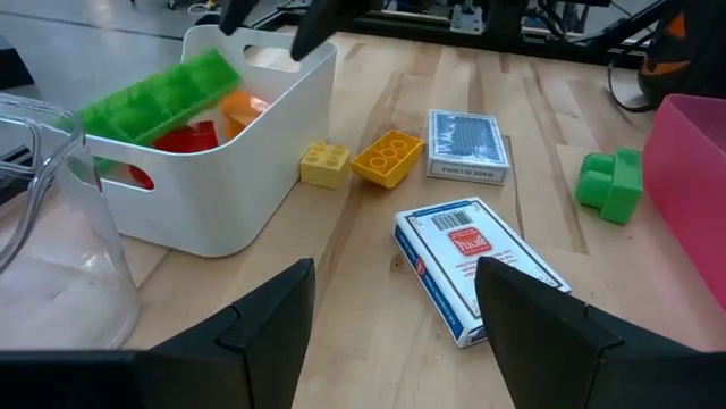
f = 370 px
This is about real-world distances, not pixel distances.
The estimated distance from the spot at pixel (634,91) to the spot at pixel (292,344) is 566 mm.
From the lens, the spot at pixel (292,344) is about 82 mm away.
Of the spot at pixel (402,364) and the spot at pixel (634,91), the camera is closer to the spot at pixel (402,364).
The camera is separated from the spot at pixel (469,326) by 184 mm.
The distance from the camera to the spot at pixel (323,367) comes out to 183 mm.
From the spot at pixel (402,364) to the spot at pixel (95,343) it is 153 mm.
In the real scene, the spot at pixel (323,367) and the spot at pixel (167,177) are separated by 125 mm, point to point.
